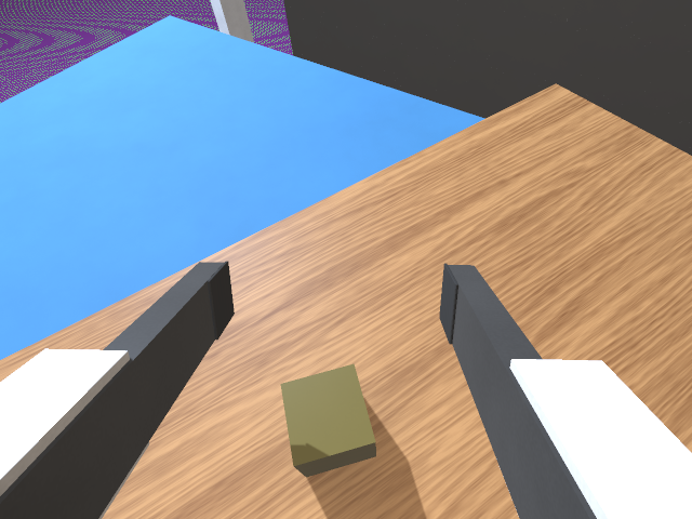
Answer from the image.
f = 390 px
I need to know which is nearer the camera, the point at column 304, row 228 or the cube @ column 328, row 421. The cube @ column 328, row 421.
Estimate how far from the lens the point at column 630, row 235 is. 26.2 cm.
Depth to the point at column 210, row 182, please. 32.3 cm.
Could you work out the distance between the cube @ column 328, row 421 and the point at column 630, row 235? 23.5 cm.
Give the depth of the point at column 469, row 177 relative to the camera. 30.4 cm.
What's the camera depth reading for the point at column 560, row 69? 49.0 cm.
